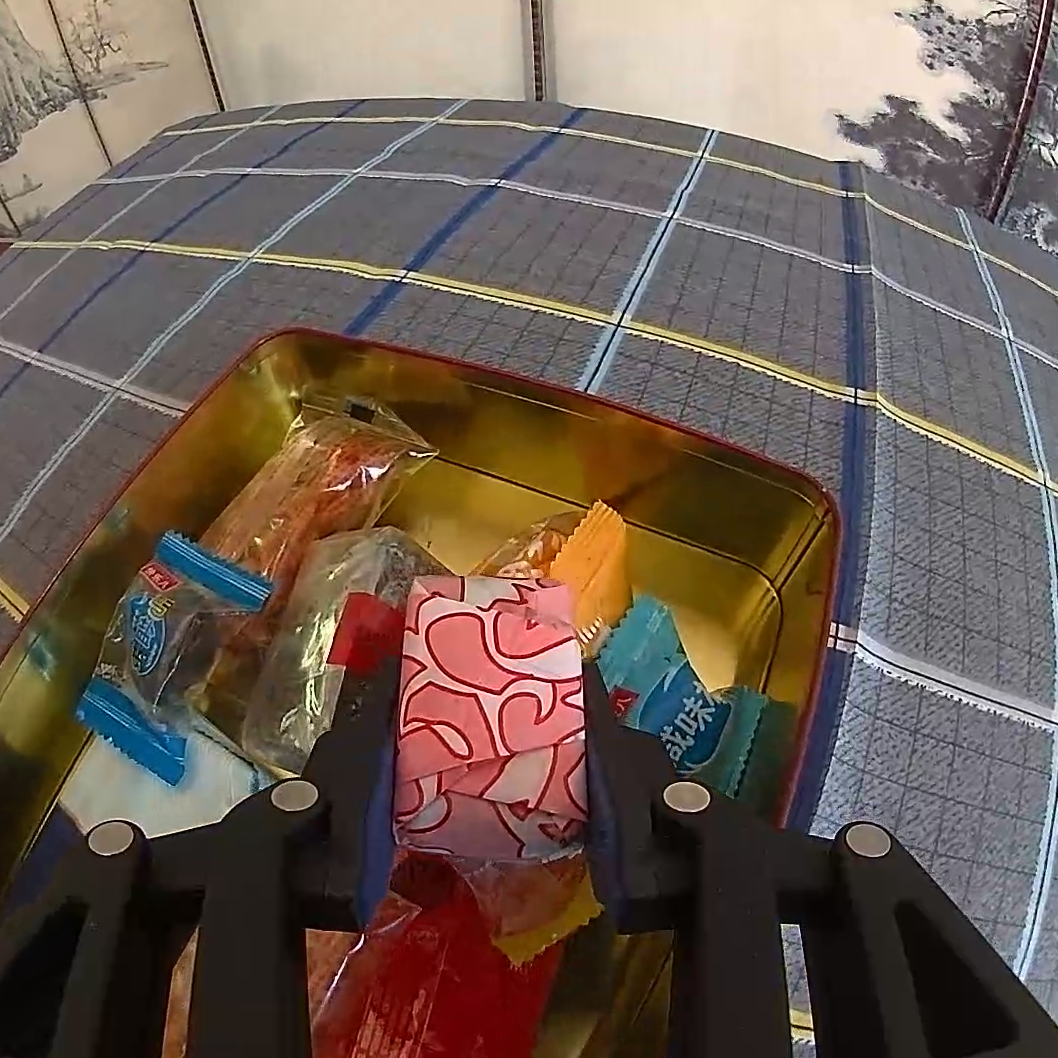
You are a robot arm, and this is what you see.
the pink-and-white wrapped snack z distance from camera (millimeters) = 96
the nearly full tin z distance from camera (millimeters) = 148
